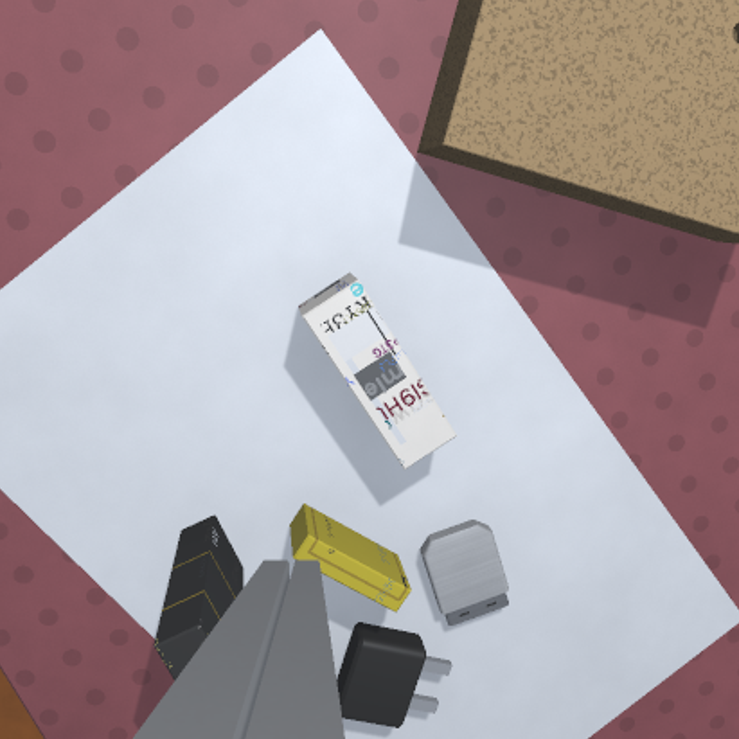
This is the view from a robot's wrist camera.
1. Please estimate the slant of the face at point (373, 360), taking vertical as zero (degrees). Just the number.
90
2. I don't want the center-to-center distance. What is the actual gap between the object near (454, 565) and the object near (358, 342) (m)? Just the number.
0.05
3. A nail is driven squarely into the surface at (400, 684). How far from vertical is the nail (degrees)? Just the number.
0
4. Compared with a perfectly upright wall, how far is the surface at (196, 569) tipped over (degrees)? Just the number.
0
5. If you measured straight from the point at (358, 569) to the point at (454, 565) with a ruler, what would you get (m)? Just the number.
0.06
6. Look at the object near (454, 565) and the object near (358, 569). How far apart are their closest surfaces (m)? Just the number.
0.01
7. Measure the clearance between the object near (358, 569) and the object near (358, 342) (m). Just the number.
0.05
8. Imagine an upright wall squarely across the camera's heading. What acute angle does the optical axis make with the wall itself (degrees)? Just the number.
15
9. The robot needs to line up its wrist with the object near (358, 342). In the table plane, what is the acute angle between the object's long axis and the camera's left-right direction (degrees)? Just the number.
58
